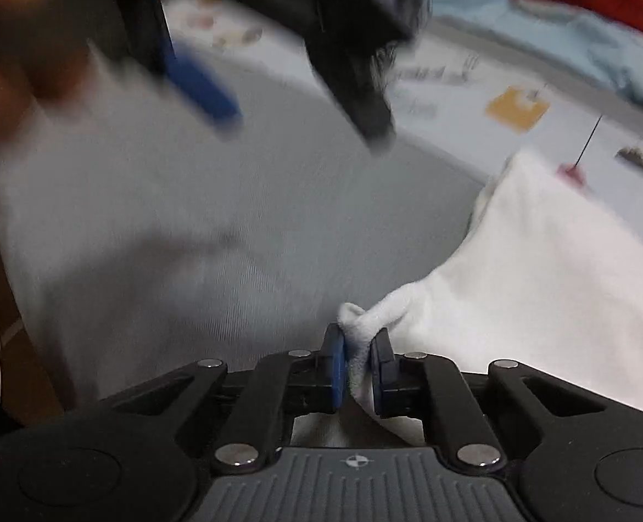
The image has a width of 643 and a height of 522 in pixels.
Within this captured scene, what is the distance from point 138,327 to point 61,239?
0.11 meters

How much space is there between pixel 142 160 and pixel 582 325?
0.37 metres

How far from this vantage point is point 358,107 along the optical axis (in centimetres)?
12.9

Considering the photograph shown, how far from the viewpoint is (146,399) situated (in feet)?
0.26

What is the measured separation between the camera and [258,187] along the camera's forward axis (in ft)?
1.04

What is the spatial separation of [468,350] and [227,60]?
1.556 ft

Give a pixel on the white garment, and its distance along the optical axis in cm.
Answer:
(609, 310), 21.5 cm

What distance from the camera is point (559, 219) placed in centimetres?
25.7

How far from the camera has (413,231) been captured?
0.958 feet

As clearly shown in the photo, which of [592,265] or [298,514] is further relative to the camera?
[592,265]

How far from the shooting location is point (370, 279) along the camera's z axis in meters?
0.26

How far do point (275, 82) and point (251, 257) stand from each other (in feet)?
0.88

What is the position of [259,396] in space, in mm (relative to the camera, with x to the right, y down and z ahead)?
(-13, 27, 79)

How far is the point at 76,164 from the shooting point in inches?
12.97

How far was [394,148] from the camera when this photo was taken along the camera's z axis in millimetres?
363

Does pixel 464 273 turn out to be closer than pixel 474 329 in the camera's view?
No

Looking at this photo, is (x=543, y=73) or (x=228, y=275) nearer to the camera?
(x=228, y=275)

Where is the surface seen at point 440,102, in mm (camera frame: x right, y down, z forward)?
(135, -182, 435)
